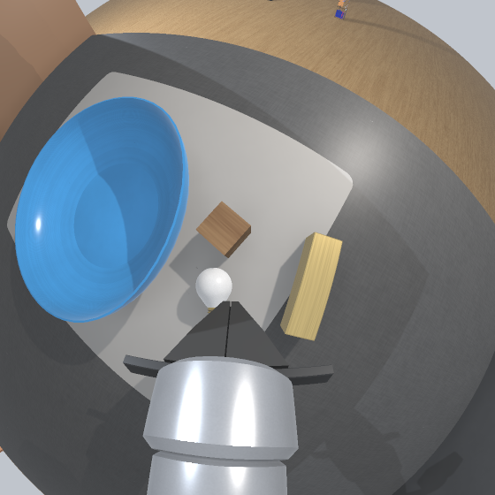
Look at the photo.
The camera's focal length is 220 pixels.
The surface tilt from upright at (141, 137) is 47 degrees.
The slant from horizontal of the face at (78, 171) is 37 degrees.
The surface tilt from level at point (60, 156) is 64 degrees.
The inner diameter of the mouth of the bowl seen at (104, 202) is 21 cm.
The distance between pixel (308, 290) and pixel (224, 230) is 8 cm.
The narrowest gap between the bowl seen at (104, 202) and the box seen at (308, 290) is 10 cm.
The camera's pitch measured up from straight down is 7 degrees.
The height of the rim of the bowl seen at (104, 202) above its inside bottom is 6 cm.
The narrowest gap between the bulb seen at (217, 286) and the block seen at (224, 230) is 1 cm.
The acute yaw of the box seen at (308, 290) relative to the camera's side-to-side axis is 73 degrees.
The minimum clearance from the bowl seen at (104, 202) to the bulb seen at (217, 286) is 3 cm.
